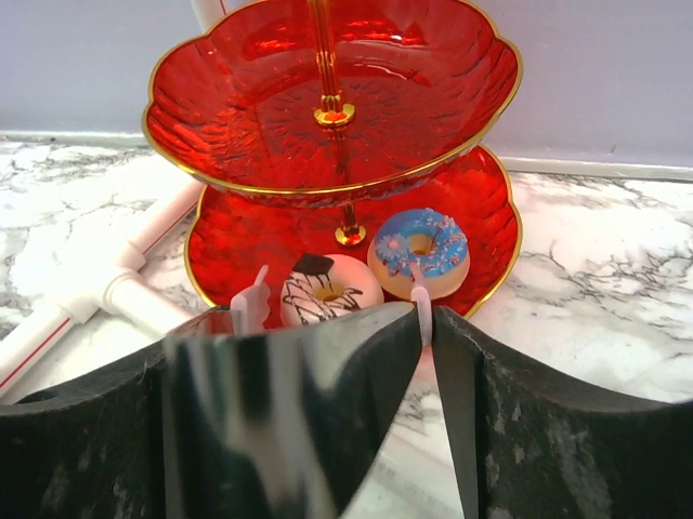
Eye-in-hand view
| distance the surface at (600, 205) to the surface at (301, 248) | 23.8 cm |
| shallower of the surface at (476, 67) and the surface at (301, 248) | the surface at (476, 67) |
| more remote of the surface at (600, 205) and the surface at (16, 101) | the surface at (16, 101) |
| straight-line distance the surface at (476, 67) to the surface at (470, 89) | 1.2 cm |
